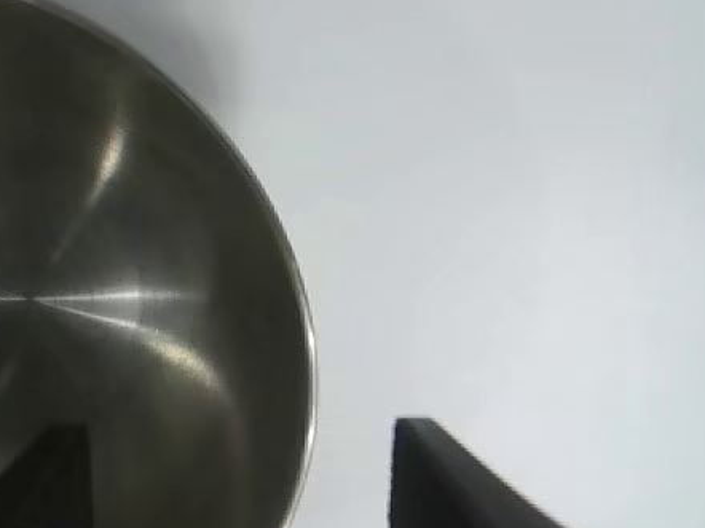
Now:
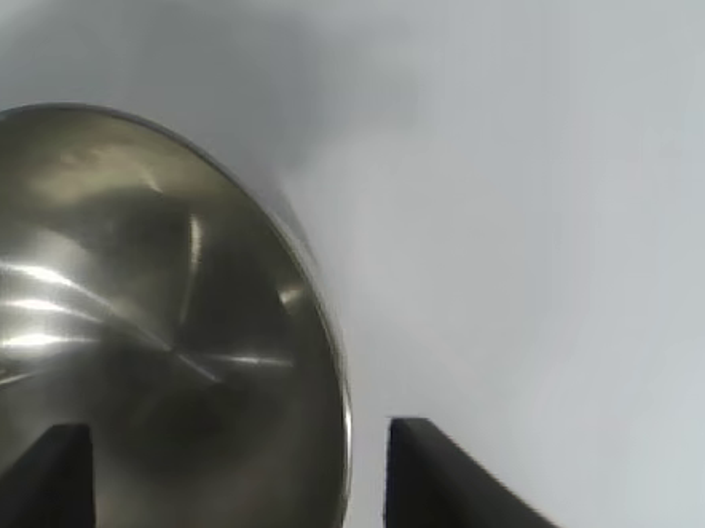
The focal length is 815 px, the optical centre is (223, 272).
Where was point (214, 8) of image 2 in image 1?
out of view
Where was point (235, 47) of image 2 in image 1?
out of view
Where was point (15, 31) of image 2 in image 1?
out of view
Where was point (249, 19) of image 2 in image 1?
out of view
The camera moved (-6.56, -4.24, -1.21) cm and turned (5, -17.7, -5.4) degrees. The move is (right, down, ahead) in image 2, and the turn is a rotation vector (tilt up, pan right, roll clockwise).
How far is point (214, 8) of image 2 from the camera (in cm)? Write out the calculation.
Same point in image 1: out of view, so can't triangulate
Depth ≈ 35.2 cm
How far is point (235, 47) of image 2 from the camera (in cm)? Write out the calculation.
Same point in image 1: out of view, so can't triangulate
Depth ≈ 34.9 cm
